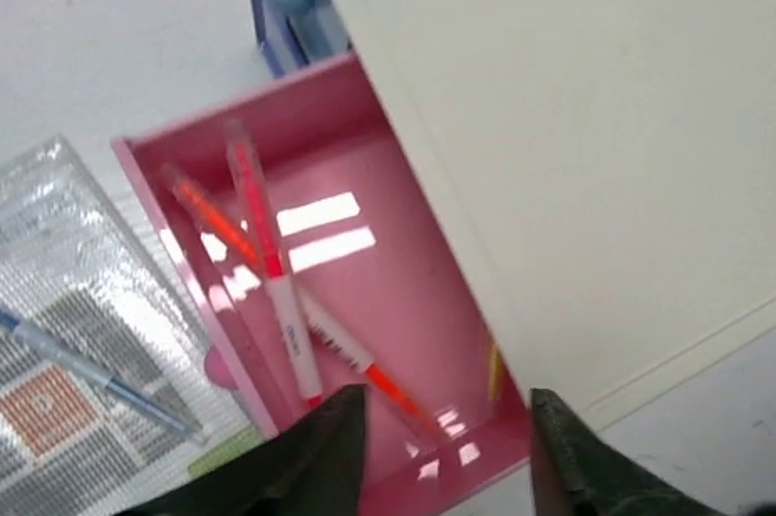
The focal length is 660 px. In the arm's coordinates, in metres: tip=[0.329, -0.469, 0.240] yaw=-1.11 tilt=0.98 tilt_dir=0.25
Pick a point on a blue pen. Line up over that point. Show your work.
Blue pen: at (25, 332)
Going straight down, the gripper lands at: (341, 385)
Gap right in the picture ≈ -0.150 m
Gap up in the picture ≈ 0.026 m
Picture right, in the arm's axes = (cos(yaw), sin(yaw)) = (cos(-1.11), sin(-1.11)) = (0.445, -0.896)
Picture up, in the arm's axes = (-sin(yaw), cos(yaw)) = (0.896, 0.445)
Move = gap right * picture right + gap up * picture up = -0.150 * (0.445, -0.896) + 0.026 * (0.896, 0.445) = (-0.043, 0.146) m
Goal = tip + move = (0.329, -0.469) + (-0.043, 0.146) = (0.286, -0.323) m
Length of the move = sqrt((-0.043)^2 + 0.146^2) = 0.152 m
Lined up before the move (within 0.02 m)? 0.152 >= 0.02, so no
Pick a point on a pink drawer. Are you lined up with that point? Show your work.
Pink drawer: at (369, 252)
Going straight down, the gripper lands at: (341, 385)
Gap right in the picture ≈ 0.001 m
Gap up in the picture ≈ 0.059 m
Picture right, in the arm's axes = (cos(yaw), sin(yaw)) = (cos(-1.11), sin(-1.11)) = (0.445, -0.896)
Picture up, in the arm's axes = (-sin(yaw), cos(yaw)) = (0.896, 0.445)
Move = gap right * picture right + gap up * picture up = 0.001 * (0.445, -0.896) + 0.059 * (0.896, 0.445) = (0.053, 0.025) m
Goal = tip + move = (0.329, -0.469) + (0.053, 0.025) = (0.382, -0.444) m
Length of the move = sqrt(0.053^2 + 0.025^2) = 0.059 m
Lined up (within 0.02 m)? 0.059 >= 0.02, so no
